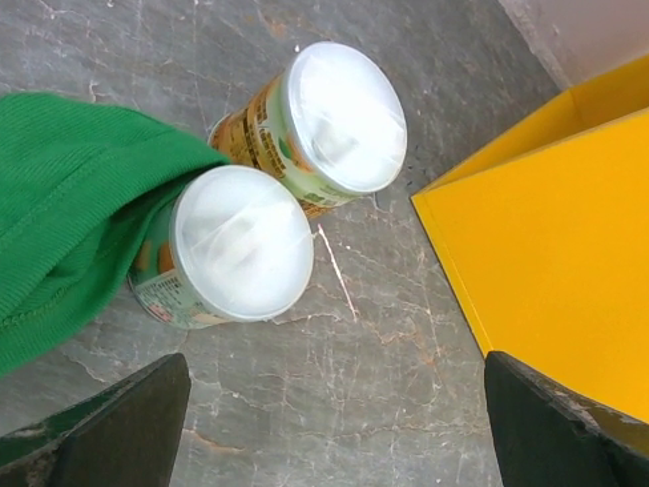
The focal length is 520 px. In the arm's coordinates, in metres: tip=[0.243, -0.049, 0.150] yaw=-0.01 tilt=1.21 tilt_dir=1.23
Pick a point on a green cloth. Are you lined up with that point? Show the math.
Green cloth: pixel (28, 224)
Spot straight below the gripper: (147, 382)
Error right in the image ~ -0.065 m
Error up in the image ~ 0.056 m
Image right, in the arm's axes = (cos(yaw), sin(yaw)) = (cos(-0.01), sin(-0.01)) = (1.000, -0.010)
Image up, in the arm's axes = (-sin(yaw), cos(yaw)) = (0.010, 1.000)
Move = error right * image right + error up * image up = -0.065 * (1.000, -0.010) + 0.056 * (0.010, 1.000) = (-0.064, 0.057) m
New position = tip + move = (0.243, -0.049) + (-0.064, 0.057) = (0.179, 0.008) m
Length of the move = sqrt((-0.064)**2 + 0.057**2) = 0.086 m
Lined up (within 0.02 m)? 0.086 >= 0.02, so no
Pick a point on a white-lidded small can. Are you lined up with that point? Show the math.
White-lidded small can: pixel (323, 128)
Spot straight below the gripper: (147, 382)
Error right in the image ~ 0.043 m
Error up in the image ~ 0.114 m
Image right, in the arm's axes = (cos(yaw), sin(yaw)) = (cos(-0.01), sin(-0.01)) = (1.000, -0.010)
Image up, in the arm's axes = (-sin(yaw), cos(yaw)) = (0.010, 1.000)
Move = error right * image right + error up * image up = 0.043 * (1.000, -0.010) + 0.114 * (0.010, 1.000) = (0.044, 0.114) m
New position = tip + move = (0.243, -0.049) + (0.044, 0.114) = (0.287, 0.065) m
Length of the move = sqrt(0.044**2 + 0.114**2) = 0.122 m
Lined up (within 0.02 m)? 0.122 >= 0.02, so no
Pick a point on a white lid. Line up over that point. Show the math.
White lid: pixel (343, 108)
Spot straight below the gripper: (147, 382)
Error right in the image ~ 0.054 m
Error up in the image ~ 0.129 m
Image right, in the arm's axes = (cos(yaw), sin(yaw)) = (cos(-0.01), sin(-0.01)) = (1.000, -0.010)
Image up, in the arm's axes = (-sin(yaw), cos(yaw)) = (0.010, 1.000)
Move = error right * image right + error up * image up = 0.054 * (1.000, -0.010) + 0.129 * (0.010, 1.000) = (0.055, 0.128) m
New position = tip + move = (0.243, -0.049) + (0.055, 0.128) = (0.298, 0.079) m
Length of the move = sqrt(0.055**2 + 0.128**2) = 0.139 m
Lined up before moving (within 0.02 m)? 0.139 >= 0.02, so no
